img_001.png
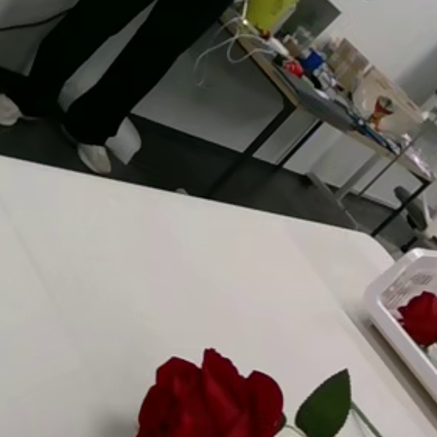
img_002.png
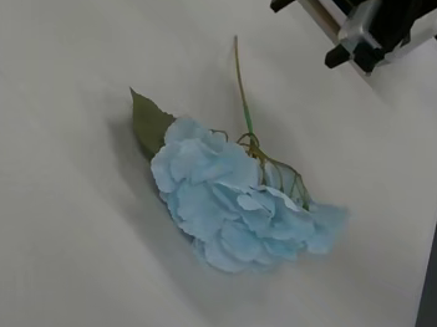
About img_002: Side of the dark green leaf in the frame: left.
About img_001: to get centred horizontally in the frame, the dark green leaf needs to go left.
